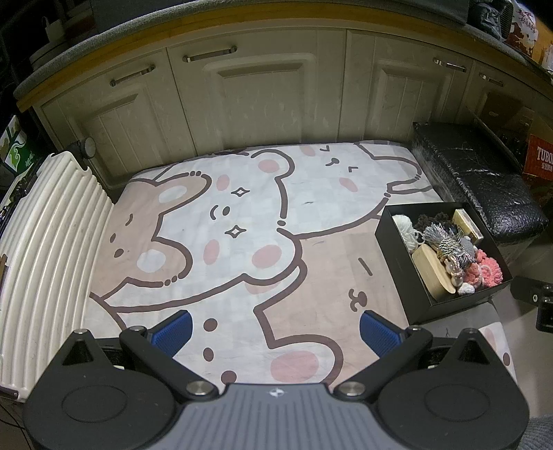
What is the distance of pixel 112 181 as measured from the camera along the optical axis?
1.954ft

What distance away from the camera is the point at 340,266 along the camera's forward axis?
39.8 cm

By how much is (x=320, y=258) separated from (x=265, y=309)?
0.121 metres

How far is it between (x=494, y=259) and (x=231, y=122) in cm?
60.2

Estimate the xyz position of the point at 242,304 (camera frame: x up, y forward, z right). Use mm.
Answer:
(-74, 372, -49)

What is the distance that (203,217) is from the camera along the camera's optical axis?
47.3cm

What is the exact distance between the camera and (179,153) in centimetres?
57.3

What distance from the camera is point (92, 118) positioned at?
1.391 feet

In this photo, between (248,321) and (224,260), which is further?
(224,260)

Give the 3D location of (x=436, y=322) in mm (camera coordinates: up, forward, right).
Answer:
(-104, 326, 241)

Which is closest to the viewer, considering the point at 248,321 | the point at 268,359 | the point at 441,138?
the point at 268,359

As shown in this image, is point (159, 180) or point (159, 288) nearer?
point (159, 288)

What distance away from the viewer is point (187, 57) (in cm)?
37.1

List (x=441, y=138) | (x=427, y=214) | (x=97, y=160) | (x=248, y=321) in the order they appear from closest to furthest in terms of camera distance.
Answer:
(x=248, y=321), (x=427, y=214), (x=441, y=138), (x=97, y=160)

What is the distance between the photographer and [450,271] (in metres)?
0.311

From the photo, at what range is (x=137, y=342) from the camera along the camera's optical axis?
0.079 metres

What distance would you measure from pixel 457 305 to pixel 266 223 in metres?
0.342

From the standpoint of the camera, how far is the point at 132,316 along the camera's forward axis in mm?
370

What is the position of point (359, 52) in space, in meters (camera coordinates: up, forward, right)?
(0.411, 0.392, 0.170)

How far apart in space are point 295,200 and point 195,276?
0.229 metres

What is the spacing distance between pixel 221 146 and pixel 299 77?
0.248 metres

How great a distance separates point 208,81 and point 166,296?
42.4cm

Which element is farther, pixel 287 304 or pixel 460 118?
pixel 460 118
